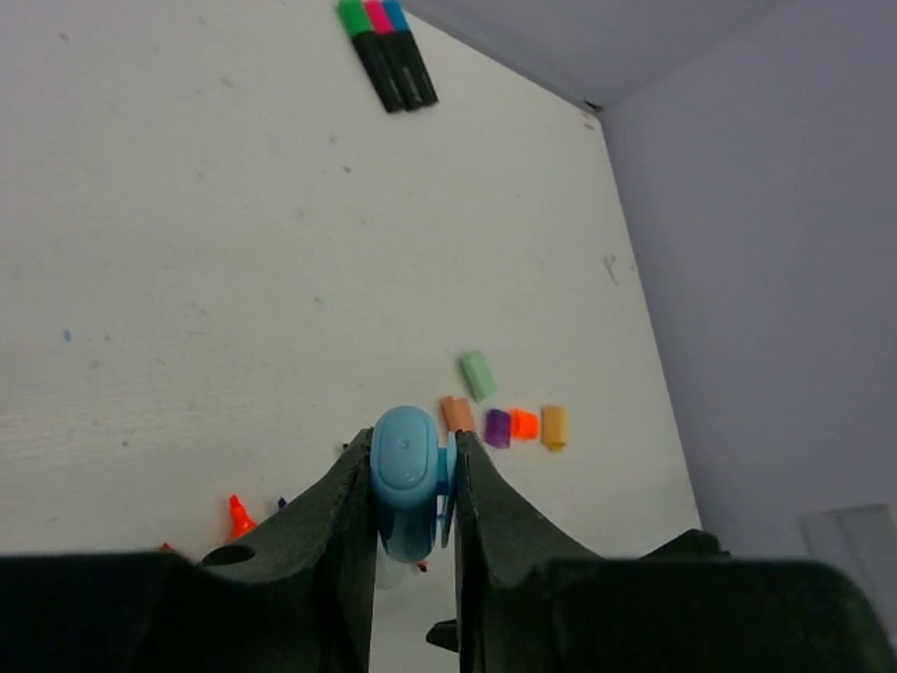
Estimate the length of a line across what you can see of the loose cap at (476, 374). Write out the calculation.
Actual size ≈ 4.4 cm
Edges: (467, 352), (486, 397)
Size in the image = √((486 - 467)² + (397 - 352)²) = 49 px
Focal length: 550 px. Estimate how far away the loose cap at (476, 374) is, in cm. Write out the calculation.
Distance from the camera = focal length × actual size / size in the image = 550 × 4.4 / 49 = 49.4 cm
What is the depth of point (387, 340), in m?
0.441
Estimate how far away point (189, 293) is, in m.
0.335
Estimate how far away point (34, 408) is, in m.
0.266
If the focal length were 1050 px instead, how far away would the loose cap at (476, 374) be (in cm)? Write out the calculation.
Distance from the camera = focal length × actual size / size in the image = 1050 × 4.4 / 49 = 94.3 cm
